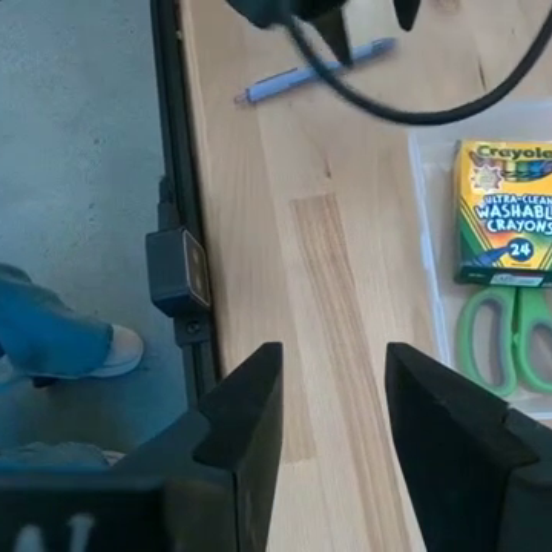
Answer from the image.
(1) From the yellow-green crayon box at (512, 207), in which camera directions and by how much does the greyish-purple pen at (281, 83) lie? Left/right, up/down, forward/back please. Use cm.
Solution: Left by 15.3 cm, up by 10.9 cm, forward by 7.4 cm
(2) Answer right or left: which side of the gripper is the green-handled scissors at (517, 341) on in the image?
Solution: Right
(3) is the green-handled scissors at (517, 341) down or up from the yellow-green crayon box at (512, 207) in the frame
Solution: Down
